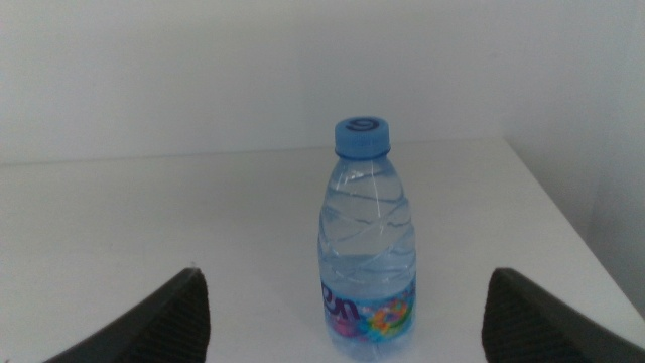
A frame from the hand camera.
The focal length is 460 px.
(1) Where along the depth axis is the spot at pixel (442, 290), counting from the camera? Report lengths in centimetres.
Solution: 37.8cm
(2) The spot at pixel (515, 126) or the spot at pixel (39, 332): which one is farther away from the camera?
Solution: The spot at pixel (515, 126)
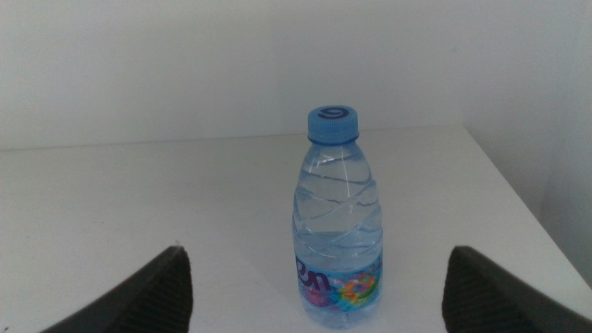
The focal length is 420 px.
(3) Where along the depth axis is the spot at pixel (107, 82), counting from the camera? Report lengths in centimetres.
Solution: 62.4cm
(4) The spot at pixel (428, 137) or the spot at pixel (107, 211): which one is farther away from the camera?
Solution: The spot at pixel (428, 137)
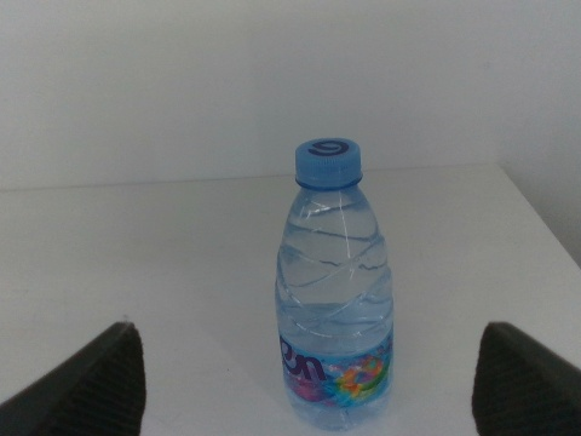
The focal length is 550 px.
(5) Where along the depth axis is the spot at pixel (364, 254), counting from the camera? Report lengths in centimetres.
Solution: 26.8cm
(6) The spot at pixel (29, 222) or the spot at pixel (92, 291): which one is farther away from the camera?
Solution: The spot at pixel (29, 222)
